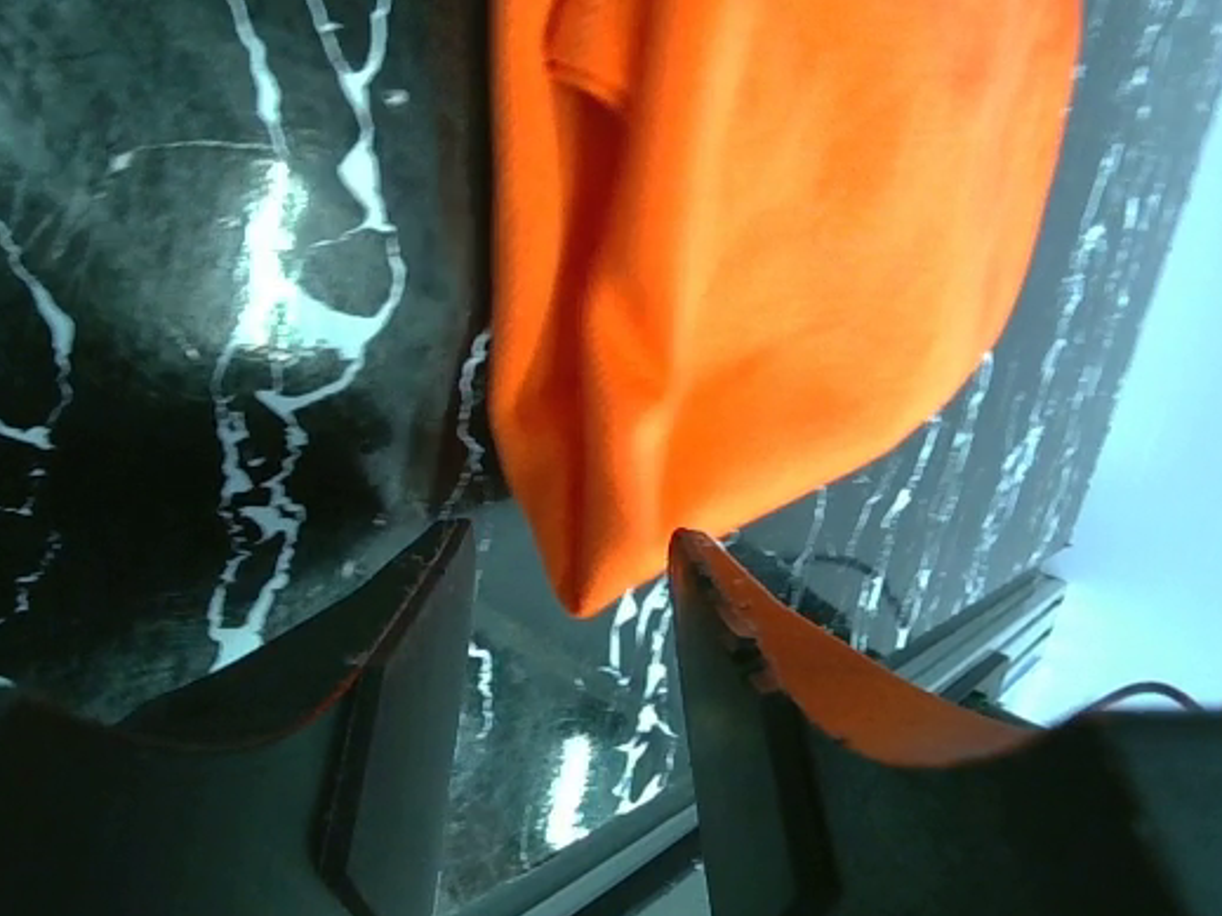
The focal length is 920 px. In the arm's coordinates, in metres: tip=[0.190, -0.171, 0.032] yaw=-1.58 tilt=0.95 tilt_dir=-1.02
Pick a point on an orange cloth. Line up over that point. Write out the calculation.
Orange cloth: at (785, 76)
Where the gripper would land: (460, 505)
Error right in the image ≈ 0.048 m
Error up in the image ≈ 0.071 m
Image right, in the arm's axes = (cos(yaw), sin(yaw)) = (cos(-1.58), sin(-1.58)) = (-0.009, -1.000)
Image up, in the arm's axes = (-sin(yaw), cos(yaw)) = (1.000, -0.009)
Move = error right × image right + error up × image up = 0.048 × (-0.009, -1.000) + 0.071 × (1.000, -0.009) = (0.071, -0.049) m
Goal = tip + move = (0.190, -0.171) + (0.071, -0.049) = (0.261, -0.220) m
Length of the move = √(0.071² + (-0.049)²) = 0.086 m
Already lined up (within 0.02 m)? 0.086 ≥ 0.02, so no
